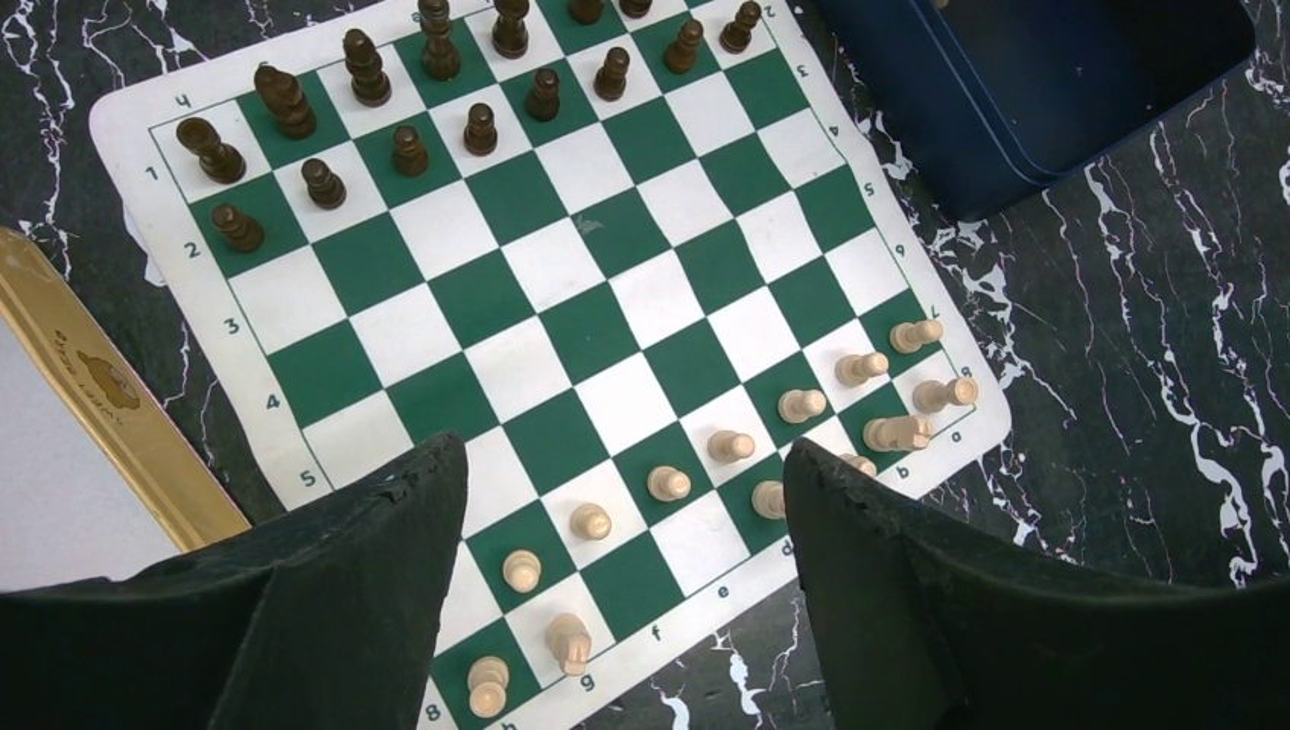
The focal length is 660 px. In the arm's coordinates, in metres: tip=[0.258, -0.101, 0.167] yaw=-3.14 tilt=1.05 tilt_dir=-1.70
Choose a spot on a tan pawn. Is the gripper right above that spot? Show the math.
Tan pawn: at (490, 676)
Going straight down, the gripper lands at: (551, 463)
Gap right in the picture: about -0.024 m
Gap up in the picture: about -0.088 m
Picture right, in the arm's axes = (cos(yaw), sin(yaw)) = (cos(-3.14), sin(-3.14)) = (-1.000, -0.002)
Picture up, in the arm's axes = (-sin(yaw), cos(yaw)) = (0.002, -1.000)
Move = gap right * picture right + gap up * picture up = -0.024 * (-1.000, -0.002) + (-0.088) * (0.002, -1.000) = (0.024, 0.088) m
Target = tip + move = (0.258, -0.101) + (0.024, 0.088) = (0.282, -0.013) m
Distance to move = sqrt(0.024^2 + 0.088^2) = 0.091 m
Lined up (within 0.02 m)? 0.091 >= 0.02, so no
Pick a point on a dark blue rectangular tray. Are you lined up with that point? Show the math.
Dark blue rectangular tray: at (1013, 82)
Going straight down, the gripper lands at: (551, 463)
Gap right in the picture: about 0.265 m
Gap up in the picture: about 0.223 m
Picture right, in the arm's axes = (cos(yaw), sin(yaw)) = (cos(-3.14), sin(-3.14)) = (-1.000, -0.002)
Picture up, in the arm's axes = (-sin(yaw), cos(yaw)) = (0.002, -1.000)
Move = gap right * picture right + gap up * picture up = 0.265 * (-1.000, -0.002) + 0.223 * (0.002, -1.000) = (-0.265, -0.224) m
Target = tip + move = (0.258, -0.101) + (-0.265, -0.224) = (-0.007, -0.325) m
Distance to move = sqrt((-0.265)^2 + (-0.224)^2) = 0.347 m
Lined up (within 0.02 m)? 0.347 >= 0.02, so no
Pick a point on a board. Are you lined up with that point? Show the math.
Board: at (571, 297)
Going straight down, the gripper lands at: (551, 463)
Gap right in the picture: about 0.007 m
Gap up in the picture: about 0.077 m
Picture right, in the arm's axes = (cos(yaw), sin(yaw)) = (cos(-3.14), sin(-3.14)) = (-1.000, -0.002)
Picture up, in the arm's axes = (-sin(yaw), cos(yaw)) = (0.002, -1.000)
Move = gap right * picture right + gap up * picture up = 0.007 * (-1.000, -0.002) + 0.077 * (0.002, -1.000) = (-0.007, -0.077) m
Target = tip + move = (0.258, -0.101) + (-0.007, -0.077) = (0.251, -0.178) m
Distance to move = sqrt((-0.007)^2 + (-0.077)^2) = 0.077 m
Lined up (within 0.02 m)? 0.077 >= 0.02, so no
